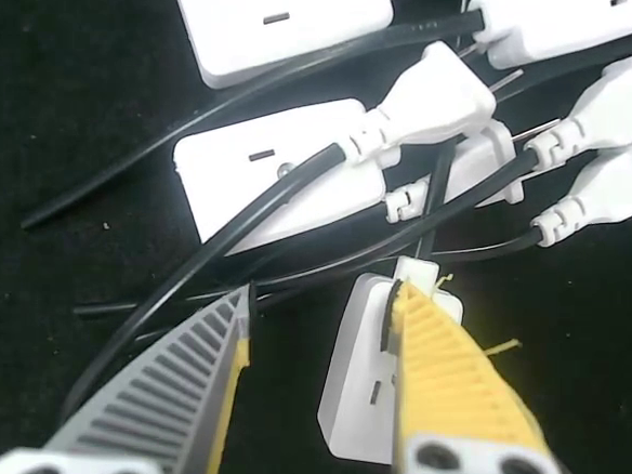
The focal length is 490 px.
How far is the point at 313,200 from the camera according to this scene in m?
0.121

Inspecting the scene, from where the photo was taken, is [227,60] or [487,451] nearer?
[487,451]

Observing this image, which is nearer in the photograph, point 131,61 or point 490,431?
point 490,431

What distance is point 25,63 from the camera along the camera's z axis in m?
0.126

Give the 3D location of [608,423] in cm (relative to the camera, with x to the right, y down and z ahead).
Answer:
(10.0, 6.4, 17.3)

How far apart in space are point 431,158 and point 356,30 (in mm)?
42

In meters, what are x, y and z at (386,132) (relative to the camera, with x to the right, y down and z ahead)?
(0.017, -0.025, 0.117)

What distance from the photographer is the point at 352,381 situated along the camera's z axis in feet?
0.429

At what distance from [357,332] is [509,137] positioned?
0.065 meters

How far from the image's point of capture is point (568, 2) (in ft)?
0.399

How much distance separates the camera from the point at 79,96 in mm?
129

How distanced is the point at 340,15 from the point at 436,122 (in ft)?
0.111

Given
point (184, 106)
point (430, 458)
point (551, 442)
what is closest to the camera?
point (430, 458)

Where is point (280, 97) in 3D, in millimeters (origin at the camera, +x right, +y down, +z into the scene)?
(-9, -37, 130)

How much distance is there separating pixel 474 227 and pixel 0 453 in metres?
0.152

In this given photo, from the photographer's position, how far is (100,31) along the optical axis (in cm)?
12.8

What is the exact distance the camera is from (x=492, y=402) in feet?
0.291

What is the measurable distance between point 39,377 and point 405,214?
111 millimetres

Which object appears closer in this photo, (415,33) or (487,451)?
(487,451)

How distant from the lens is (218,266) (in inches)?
5.35

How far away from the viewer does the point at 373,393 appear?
0.432 feet

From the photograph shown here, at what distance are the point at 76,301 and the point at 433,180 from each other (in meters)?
0.103

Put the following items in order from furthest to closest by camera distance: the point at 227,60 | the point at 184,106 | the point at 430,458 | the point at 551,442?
the point at 551,442 → the point at 184,106 → the point at 227,60 → the point at 430,458
